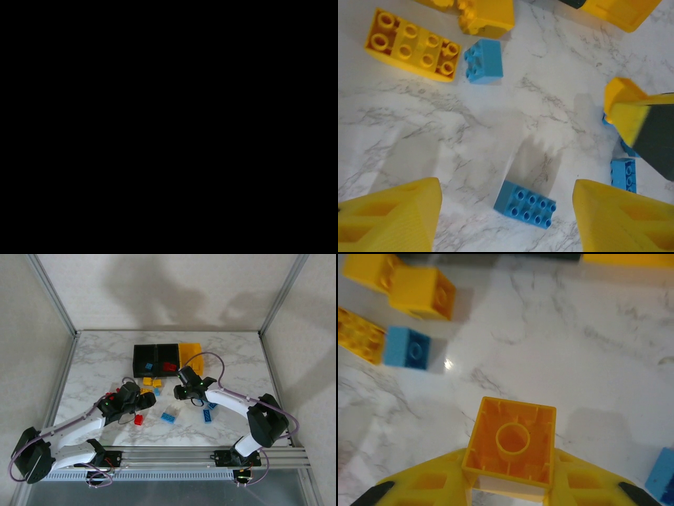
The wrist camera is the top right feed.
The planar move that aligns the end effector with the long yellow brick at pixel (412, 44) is 0.071 m to the left and 0.050 m up.
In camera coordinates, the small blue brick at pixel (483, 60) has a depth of 0.169 m.
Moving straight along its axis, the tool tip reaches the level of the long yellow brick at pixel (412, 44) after 0.091 m.
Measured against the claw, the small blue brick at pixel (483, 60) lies left.
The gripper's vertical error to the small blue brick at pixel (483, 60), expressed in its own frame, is 0.036 m up.
